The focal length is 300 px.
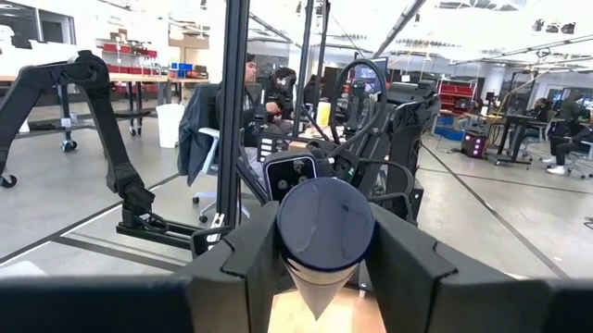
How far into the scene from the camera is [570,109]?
4951 mm

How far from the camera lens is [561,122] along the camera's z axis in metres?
5.010

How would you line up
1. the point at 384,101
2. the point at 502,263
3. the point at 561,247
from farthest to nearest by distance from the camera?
the point at 561,247 > the point at 502,263 > the point at 384,101

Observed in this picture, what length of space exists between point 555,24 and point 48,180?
23.670 ft

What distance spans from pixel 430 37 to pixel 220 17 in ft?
11.570

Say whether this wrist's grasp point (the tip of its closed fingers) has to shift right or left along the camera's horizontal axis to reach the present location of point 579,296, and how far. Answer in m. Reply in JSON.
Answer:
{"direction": "right", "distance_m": 0.022}

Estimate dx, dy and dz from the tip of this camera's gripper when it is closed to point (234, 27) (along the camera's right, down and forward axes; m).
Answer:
(-0.121, -0.268, 0.438)

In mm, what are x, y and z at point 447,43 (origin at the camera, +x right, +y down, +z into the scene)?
(2561, -2020, 5026)

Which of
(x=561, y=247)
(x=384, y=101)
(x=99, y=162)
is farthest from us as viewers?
(x=99, y=162)

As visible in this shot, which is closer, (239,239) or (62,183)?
(239,239)

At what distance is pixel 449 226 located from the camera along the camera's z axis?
9.520 ft

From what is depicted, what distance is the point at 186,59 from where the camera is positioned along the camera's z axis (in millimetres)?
5218

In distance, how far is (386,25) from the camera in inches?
191.50

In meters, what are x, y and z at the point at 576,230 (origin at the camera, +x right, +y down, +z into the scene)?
(2.893, 0.689, 3.076)

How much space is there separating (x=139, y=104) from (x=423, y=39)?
4761 mm

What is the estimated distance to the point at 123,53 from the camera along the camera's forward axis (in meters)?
4.890

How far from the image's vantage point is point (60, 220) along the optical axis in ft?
7.482

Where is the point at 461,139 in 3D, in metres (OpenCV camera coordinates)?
(3.216, -0.480, 5.793)

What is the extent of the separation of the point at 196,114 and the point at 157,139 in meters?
3.284

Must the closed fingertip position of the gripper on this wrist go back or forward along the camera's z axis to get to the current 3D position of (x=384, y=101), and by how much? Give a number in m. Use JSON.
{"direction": "forward", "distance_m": 0.311}

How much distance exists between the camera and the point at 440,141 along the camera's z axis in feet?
20.120

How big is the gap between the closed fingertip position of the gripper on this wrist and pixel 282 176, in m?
0.174

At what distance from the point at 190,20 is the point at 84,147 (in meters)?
2.619

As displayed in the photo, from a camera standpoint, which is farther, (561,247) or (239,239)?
(561,247)

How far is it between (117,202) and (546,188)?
5616 mm

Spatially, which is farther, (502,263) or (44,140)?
(44,140)

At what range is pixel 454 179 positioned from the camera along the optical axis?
14.405 feet
